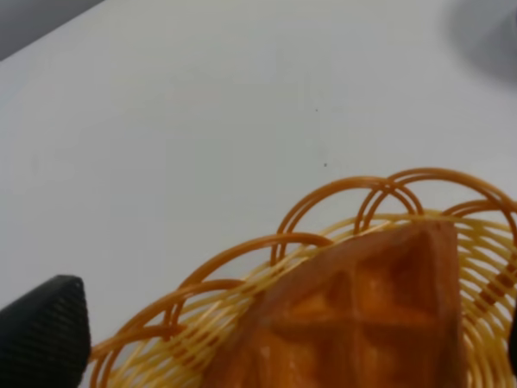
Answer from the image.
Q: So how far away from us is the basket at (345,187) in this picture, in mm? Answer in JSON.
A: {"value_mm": 233}
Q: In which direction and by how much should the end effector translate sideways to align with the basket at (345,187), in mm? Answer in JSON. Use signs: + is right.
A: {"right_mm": 26}
